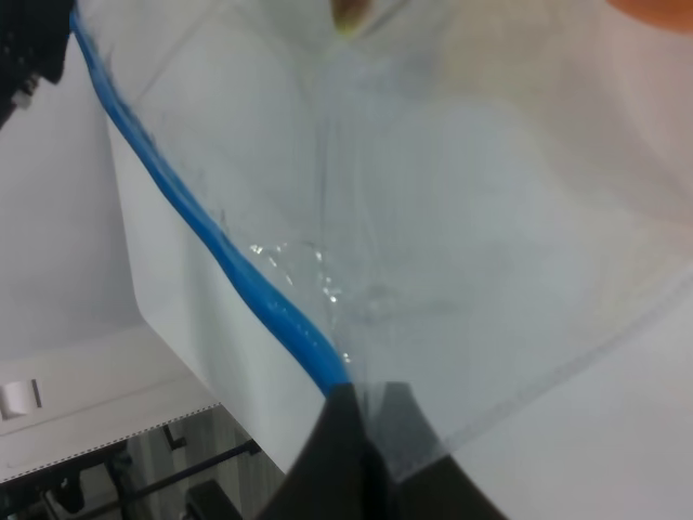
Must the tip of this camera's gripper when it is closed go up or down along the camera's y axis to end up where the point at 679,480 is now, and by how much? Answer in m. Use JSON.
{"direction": "down", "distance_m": 0.046}

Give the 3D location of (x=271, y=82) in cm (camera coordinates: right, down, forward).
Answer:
(-4.6, -11.5, 41.6)

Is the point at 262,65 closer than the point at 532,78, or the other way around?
the point at 532,78

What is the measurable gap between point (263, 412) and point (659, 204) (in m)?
0.41

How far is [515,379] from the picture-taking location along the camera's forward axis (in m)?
0.30

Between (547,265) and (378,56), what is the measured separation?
13.3cm

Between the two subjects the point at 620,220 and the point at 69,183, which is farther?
the point at 69,183

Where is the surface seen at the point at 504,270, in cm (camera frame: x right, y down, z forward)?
(7.3, 0.3, 29.8)

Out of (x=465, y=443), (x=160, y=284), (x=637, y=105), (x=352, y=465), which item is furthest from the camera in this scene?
(x=160, y=284)

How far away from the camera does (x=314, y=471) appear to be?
0.09 meters

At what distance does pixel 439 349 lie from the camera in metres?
0.34

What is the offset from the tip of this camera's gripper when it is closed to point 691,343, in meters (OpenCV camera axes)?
(0.111, -0.004, 0.100)

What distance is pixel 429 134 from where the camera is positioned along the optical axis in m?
0.31

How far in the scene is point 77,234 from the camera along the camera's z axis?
78.4 centimetres

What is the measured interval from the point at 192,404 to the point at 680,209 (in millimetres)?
1014

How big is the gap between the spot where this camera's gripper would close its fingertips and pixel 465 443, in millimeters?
228

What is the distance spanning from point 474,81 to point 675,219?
9.7 centimetres

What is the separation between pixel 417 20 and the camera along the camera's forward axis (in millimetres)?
293

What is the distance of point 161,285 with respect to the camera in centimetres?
72.4

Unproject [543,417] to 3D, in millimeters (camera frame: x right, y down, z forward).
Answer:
(86, 67, 286)

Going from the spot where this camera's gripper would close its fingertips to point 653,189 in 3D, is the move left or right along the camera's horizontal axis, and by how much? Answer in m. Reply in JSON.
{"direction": "right", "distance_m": 0.100}

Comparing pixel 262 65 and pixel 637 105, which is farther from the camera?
pixel 262 65

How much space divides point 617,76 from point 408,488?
0.593 ft

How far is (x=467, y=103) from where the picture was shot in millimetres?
281

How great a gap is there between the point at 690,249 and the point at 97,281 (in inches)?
29.95

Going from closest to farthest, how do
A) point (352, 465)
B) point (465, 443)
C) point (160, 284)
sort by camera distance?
1. point (352, 465)
2. point (465, 443)
3. point (160, 284)

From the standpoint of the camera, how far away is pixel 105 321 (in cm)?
90.5
